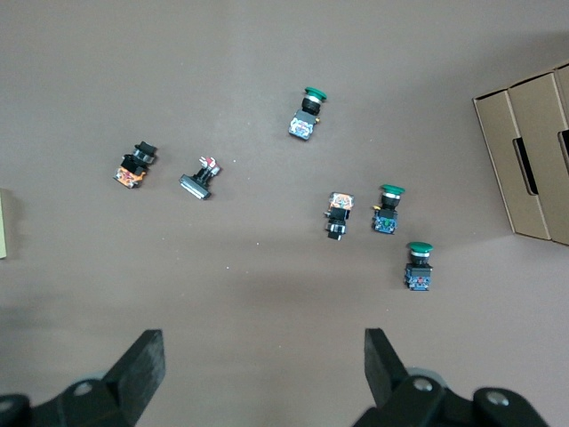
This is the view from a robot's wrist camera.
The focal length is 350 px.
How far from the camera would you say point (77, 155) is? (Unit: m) It's 0.573 m away.
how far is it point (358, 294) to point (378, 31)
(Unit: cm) 44.1 cm or so.
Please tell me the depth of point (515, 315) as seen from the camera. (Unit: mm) It's roughly 608 mm from the lens.
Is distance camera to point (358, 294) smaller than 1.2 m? yes
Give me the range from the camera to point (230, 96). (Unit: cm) About 56.4 cm from the camera.
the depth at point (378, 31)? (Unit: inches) Somewhere near 21.8 in.
